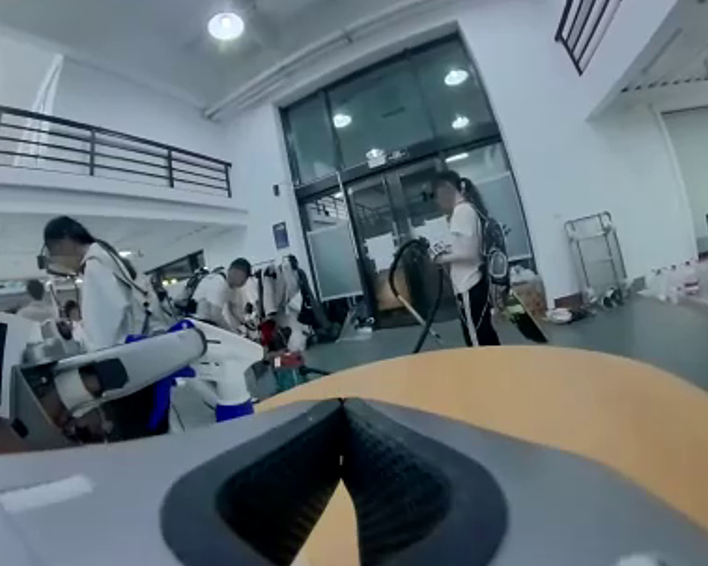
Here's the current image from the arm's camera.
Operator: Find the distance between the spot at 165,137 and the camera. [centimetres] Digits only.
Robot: 320.2
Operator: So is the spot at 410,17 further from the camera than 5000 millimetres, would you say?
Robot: No.
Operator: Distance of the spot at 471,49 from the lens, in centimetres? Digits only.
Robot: 281.3
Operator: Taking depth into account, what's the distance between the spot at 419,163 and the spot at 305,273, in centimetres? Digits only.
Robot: 218.1
